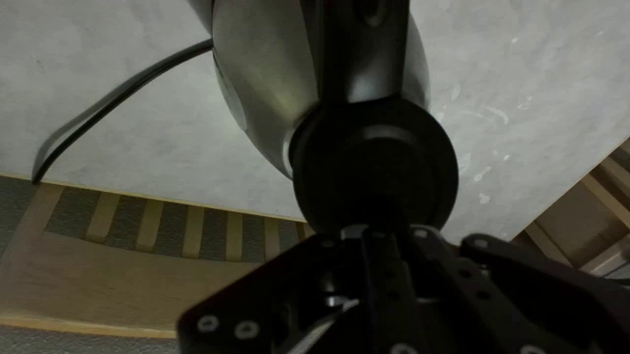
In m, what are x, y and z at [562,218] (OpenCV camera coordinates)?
(0.734, 0.117, 1.076)

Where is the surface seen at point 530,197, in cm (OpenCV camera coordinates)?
(41.4, 3.6, 69.9)

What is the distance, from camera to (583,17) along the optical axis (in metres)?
0.45

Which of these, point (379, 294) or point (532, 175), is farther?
point (532, 175)

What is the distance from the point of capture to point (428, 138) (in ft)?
0.56

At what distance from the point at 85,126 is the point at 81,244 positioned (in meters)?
0.16

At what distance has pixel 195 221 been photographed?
56.6 cm

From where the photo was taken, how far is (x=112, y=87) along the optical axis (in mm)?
383

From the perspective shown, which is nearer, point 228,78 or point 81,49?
point 228,78

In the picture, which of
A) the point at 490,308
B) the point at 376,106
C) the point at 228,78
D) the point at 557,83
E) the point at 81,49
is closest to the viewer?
the point at 490,308

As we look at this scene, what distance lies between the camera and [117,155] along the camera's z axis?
44.0 centimetres

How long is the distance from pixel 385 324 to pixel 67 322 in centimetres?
46.8

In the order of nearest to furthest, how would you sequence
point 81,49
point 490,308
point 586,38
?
point 490,308, point 81,49, point 586,38

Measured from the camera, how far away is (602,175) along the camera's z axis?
3.268 ft

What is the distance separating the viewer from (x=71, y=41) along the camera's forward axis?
13.59 inches

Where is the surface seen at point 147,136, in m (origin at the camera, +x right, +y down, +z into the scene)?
(-0.202, -0.051, 0.432)

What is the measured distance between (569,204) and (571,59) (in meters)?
0.74

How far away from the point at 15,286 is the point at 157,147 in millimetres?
212

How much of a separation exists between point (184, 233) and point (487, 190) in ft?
1.71

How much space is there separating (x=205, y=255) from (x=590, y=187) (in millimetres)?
1058

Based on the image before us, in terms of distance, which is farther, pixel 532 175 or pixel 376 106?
pixel 532 175

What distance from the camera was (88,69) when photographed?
36.5 centimetres

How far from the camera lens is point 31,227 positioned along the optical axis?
1.416 ft
